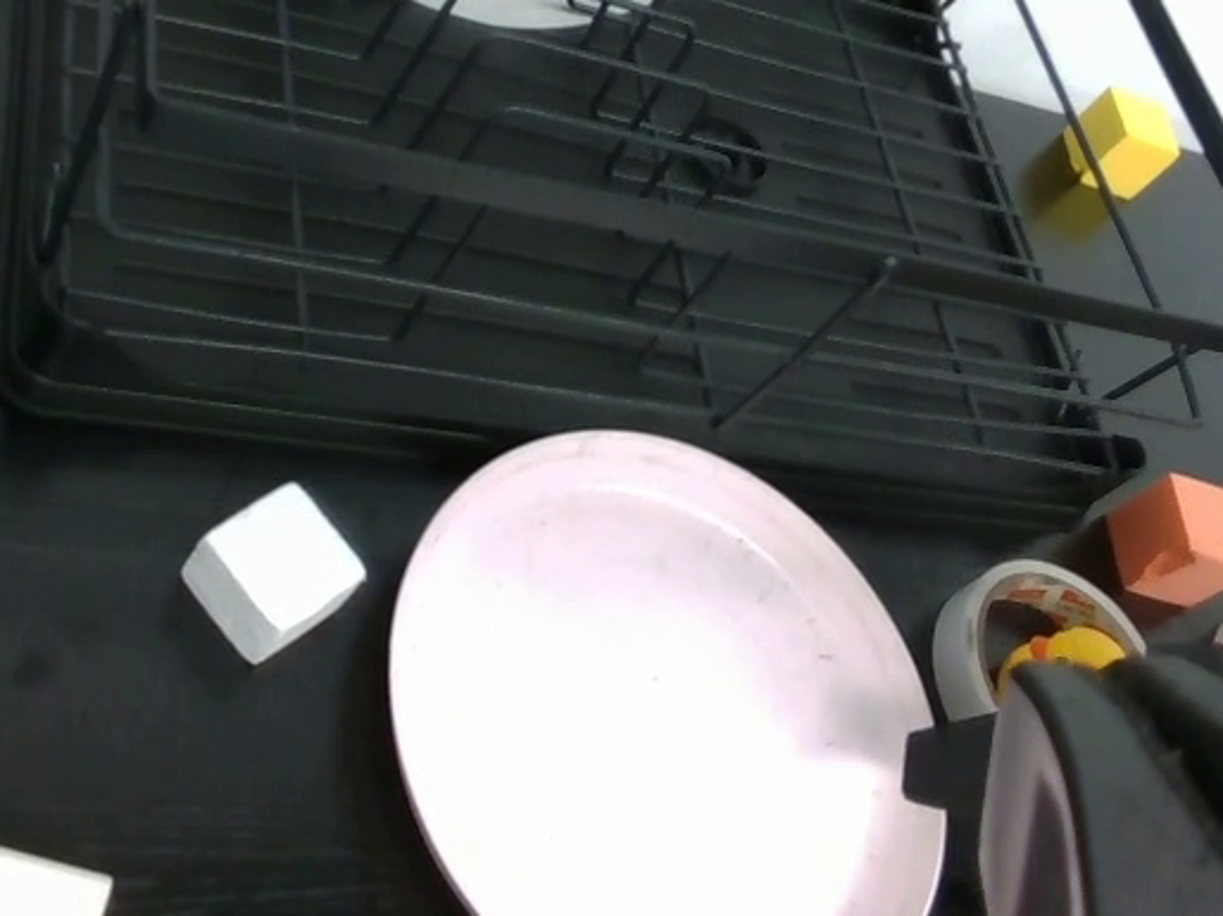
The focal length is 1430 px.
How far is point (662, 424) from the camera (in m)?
0.512
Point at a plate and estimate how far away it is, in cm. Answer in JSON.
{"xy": [660, 698], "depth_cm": 45.9}
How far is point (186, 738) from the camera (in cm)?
39.1
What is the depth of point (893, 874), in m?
0.452
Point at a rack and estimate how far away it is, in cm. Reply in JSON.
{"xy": [315, 205], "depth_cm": 51.0}
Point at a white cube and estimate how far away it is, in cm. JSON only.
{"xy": [267, 572], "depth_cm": 39.8}
